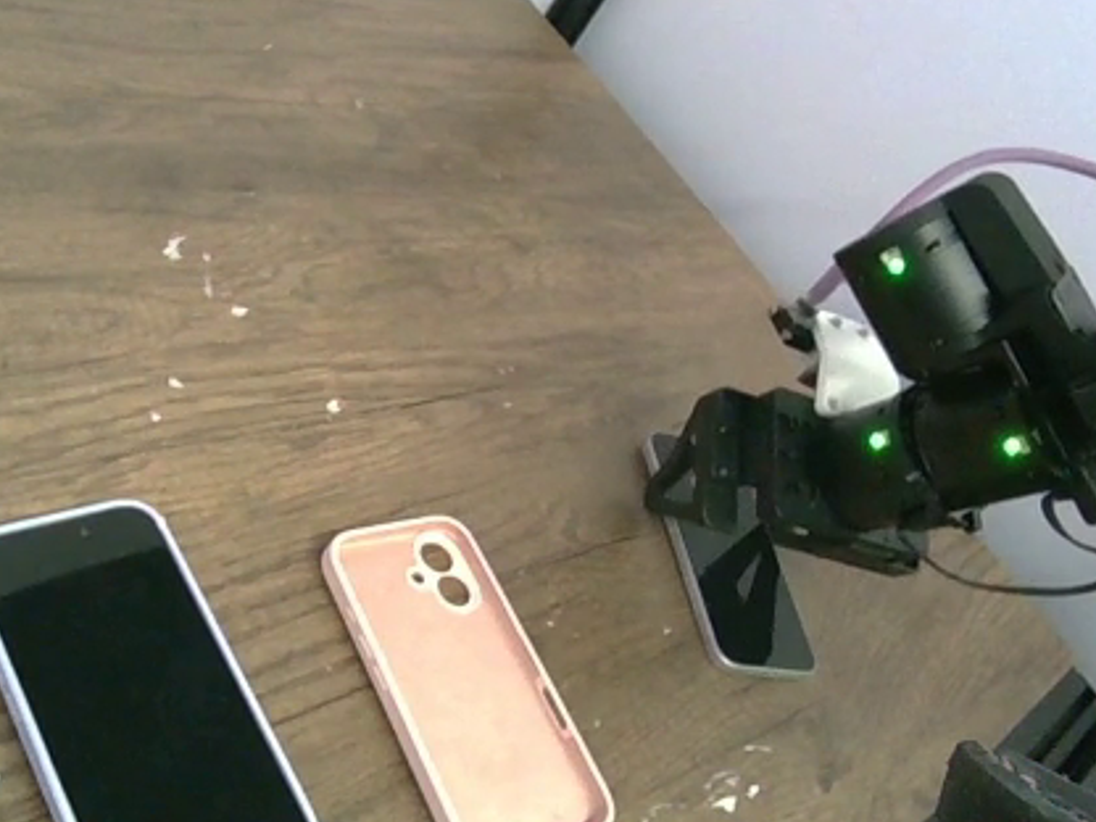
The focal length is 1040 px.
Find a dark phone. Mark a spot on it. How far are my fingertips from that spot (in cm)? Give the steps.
Where the fingertips would meet: at (457, 820), depth ~ 9.5 cm
Dark phone: at (185, 815), depth ~ 32.9 cm
Ahead = object depth - fingertip depth = 32.9 - 9.5 = 23.4 cm
Right of the fingertips ~ -8.5 cm
Down from the fingertips ~ 8.4 cm
Straight-line distance = sqrt(ahead**2 + right**2 + down**2) = sqrt(23.4**2 + (-8.5)**2 + 8.4**2) = 26.3 cm
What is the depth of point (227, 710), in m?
0.358
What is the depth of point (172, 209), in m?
0.523
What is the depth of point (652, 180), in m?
0.826
